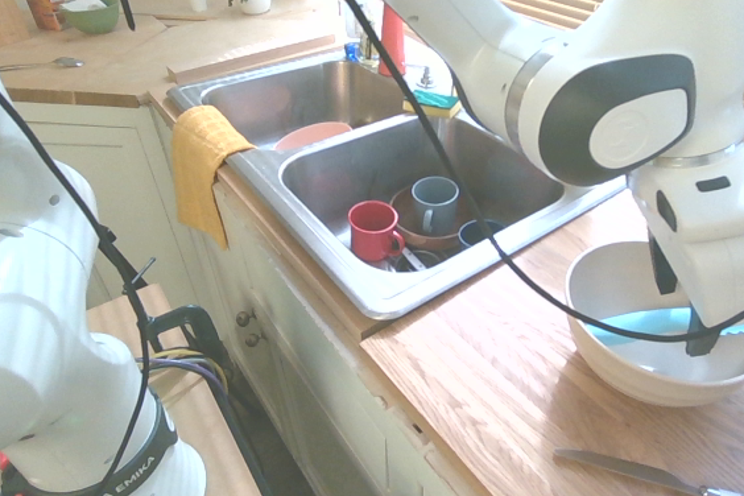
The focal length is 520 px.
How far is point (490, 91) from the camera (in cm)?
38.7
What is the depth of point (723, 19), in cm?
31.8
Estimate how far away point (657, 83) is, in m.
0.311
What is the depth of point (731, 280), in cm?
36.2
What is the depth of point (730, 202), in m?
0.353
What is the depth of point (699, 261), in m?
0.362
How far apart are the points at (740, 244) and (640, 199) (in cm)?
15.9
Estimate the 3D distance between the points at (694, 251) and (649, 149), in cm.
8.9
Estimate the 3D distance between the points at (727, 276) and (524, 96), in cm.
19.1
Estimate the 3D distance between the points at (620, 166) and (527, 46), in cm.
10.8
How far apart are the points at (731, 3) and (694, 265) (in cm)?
17.3
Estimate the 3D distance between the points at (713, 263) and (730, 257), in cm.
1.1
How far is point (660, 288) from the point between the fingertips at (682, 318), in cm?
4.1
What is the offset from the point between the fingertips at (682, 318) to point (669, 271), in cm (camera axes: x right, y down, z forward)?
-0.5, -4.5, 1.7
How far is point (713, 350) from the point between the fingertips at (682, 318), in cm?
4.9
